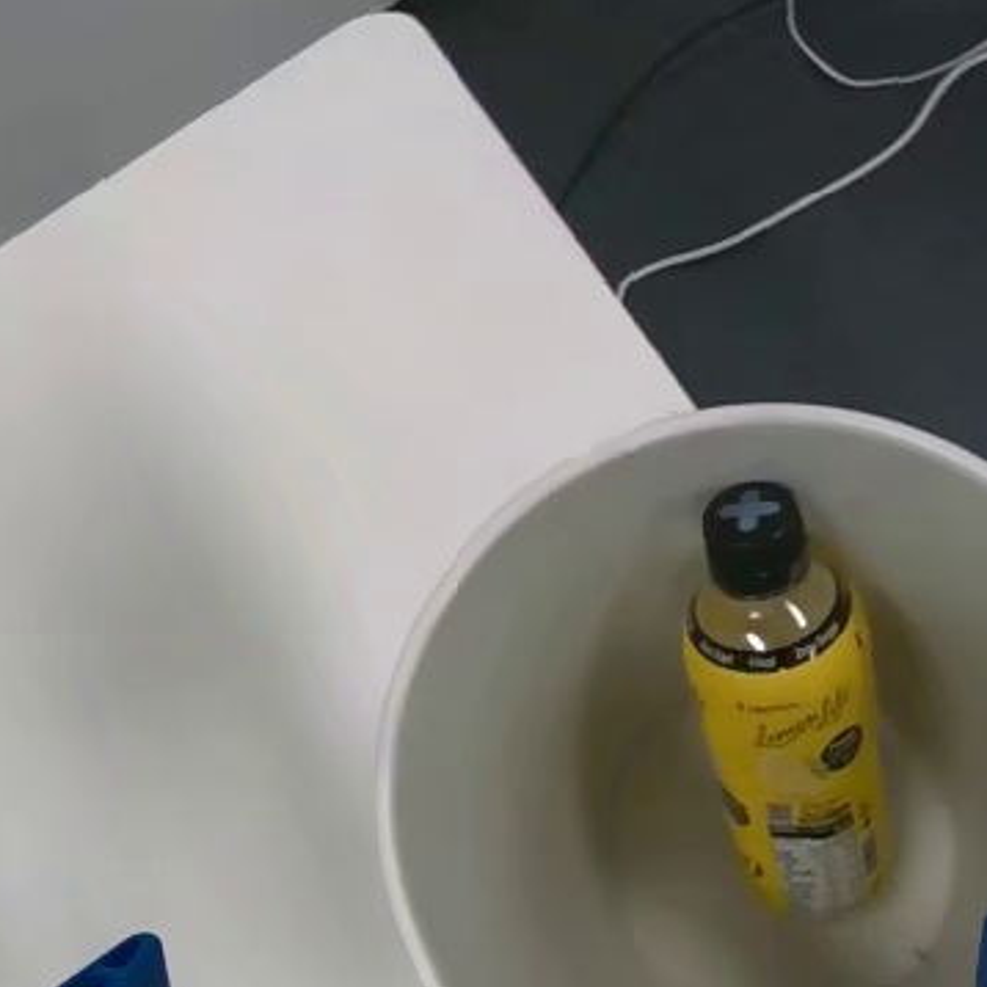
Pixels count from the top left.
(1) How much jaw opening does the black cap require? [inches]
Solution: About 1.1 inches.
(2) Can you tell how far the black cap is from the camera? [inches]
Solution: About 12.9 inches.
